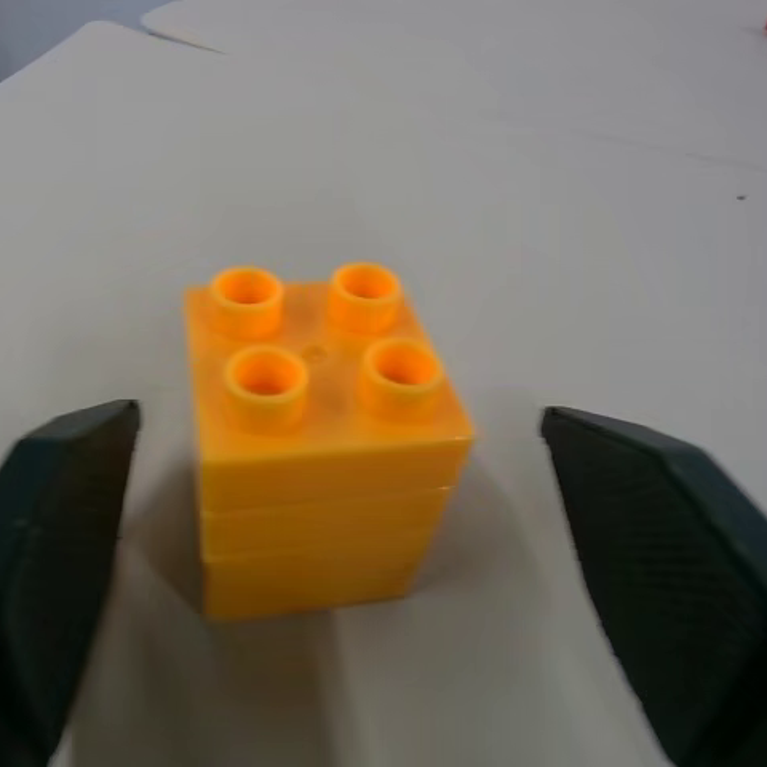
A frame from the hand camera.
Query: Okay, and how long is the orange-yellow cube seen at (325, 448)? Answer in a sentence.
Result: The length of the orange-yellow cube seen at (325, 448) is about 5.0 cm.
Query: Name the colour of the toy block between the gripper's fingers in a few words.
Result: Orange-yellow
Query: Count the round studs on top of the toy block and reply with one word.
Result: Four
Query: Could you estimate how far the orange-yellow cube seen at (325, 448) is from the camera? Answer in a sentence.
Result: The distance between the lens and the orange-yellow cube seen at (325, 448) is 7.5 cm.
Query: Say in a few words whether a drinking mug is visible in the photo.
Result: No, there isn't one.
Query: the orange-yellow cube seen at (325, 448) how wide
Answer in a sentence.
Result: Width-wise, the orange-yellow cube seen at (325, 448) comes in at 3.4 cm.
